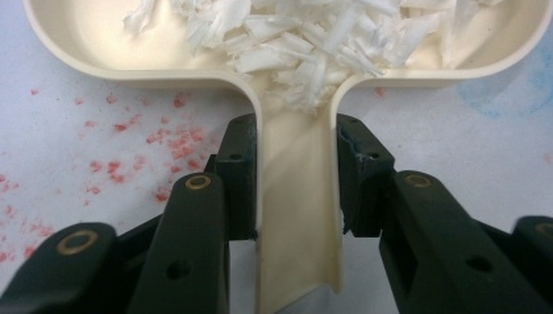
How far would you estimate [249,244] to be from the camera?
10.2 centimetres

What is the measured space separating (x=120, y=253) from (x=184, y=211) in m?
0.014

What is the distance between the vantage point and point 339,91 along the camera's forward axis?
3.60 inches

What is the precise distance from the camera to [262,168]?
0.316 ft

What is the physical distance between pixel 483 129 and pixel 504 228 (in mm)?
39

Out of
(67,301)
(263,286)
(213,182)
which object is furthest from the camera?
(263,286)

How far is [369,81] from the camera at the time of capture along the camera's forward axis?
0.095 m

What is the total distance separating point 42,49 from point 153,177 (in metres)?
0.068

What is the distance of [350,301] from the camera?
0.109m

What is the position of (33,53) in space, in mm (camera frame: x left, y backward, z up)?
(96, -113, 41)

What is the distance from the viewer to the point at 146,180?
0.363ft

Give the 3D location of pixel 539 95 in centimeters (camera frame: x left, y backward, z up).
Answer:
(-10.5, -11.2, 2.4)

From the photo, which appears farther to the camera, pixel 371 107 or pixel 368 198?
pixel 371 107

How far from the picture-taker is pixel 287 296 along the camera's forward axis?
97mm

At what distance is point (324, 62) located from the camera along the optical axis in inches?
3.60

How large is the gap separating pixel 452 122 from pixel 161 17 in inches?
4.65

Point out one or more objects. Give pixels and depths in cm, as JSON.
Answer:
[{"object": "shreds", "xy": [315, 38], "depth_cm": 9.1}]

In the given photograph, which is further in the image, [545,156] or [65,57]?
[545,156]
